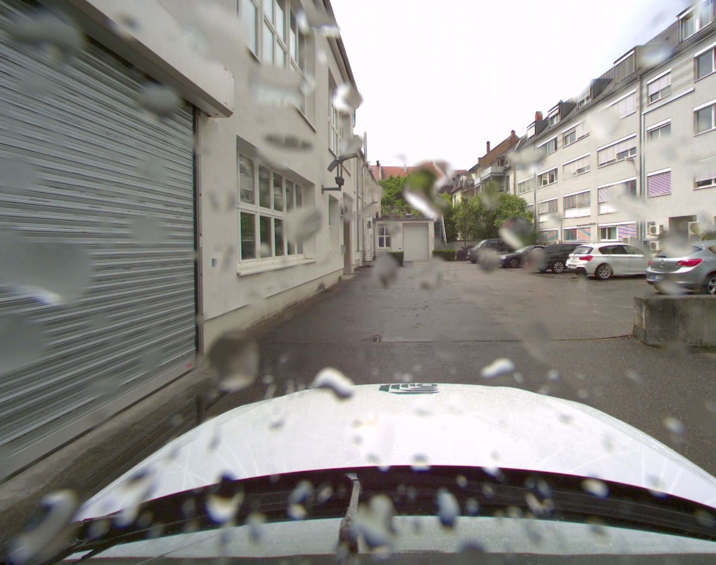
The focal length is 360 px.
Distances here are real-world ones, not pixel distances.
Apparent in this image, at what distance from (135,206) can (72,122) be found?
0.87m

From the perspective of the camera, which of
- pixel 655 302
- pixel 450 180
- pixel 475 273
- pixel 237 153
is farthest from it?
pixel 450 180

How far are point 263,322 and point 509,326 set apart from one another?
430 centimetres

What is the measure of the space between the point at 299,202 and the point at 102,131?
23.7 feet

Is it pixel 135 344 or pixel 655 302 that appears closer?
pixel 135 344

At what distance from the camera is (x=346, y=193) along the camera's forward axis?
49.2 ft

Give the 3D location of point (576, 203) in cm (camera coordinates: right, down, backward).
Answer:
(1979, -699, -2956)

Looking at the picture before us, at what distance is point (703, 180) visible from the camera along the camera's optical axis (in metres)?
18.0

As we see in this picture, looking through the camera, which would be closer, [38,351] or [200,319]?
[38,351]

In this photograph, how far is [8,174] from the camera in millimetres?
2620

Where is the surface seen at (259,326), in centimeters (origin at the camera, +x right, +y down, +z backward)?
(-165, 72, -659)

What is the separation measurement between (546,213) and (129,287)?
1534 inches

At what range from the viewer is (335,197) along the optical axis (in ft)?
42.9

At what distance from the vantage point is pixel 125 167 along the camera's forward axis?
355 centimetres

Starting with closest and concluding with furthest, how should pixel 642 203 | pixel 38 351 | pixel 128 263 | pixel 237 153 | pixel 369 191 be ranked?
1. pixel 38 351
2. pixel 128 263
3. pixel 237 153
4. pixel 642 203
5. pixel 369 191

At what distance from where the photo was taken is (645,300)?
4.49 m

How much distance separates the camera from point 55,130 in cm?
294

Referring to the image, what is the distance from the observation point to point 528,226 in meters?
39.4

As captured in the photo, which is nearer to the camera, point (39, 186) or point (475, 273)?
point (39, 186)

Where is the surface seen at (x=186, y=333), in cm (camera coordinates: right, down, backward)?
(-199, 57, -463)

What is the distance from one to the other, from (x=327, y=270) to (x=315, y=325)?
560 cm

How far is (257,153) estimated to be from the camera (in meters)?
6.78

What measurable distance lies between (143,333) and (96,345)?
1.93 feet
